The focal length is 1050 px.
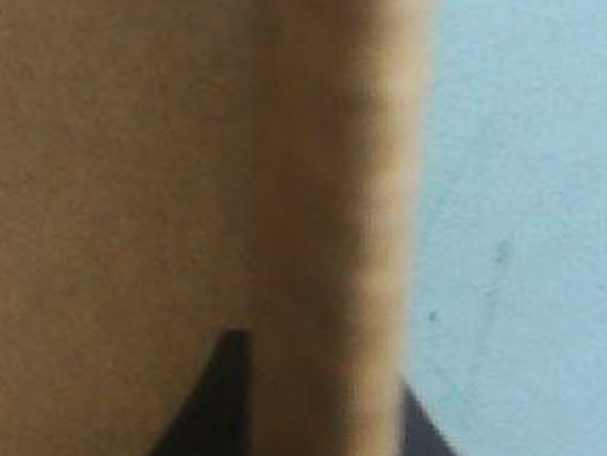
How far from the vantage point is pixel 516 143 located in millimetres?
430

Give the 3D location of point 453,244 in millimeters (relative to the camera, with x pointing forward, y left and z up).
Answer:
(419, -59, -7)

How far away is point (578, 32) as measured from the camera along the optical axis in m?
0.442

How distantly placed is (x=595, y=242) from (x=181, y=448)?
349 mm

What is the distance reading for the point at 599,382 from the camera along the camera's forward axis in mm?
406

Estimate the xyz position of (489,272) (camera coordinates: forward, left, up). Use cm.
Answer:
(41.7, -7.3, -1.7)

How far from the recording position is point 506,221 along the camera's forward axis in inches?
16.59

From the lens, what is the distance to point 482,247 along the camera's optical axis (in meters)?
0.419

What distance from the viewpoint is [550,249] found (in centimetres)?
41.9

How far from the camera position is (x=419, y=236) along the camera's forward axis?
419 millimetres

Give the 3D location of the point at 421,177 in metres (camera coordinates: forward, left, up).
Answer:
(0.425, -0.048, 0.021)

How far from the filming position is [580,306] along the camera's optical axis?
41.3 centimetres

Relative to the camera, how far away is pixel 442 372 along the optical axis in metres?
0.406
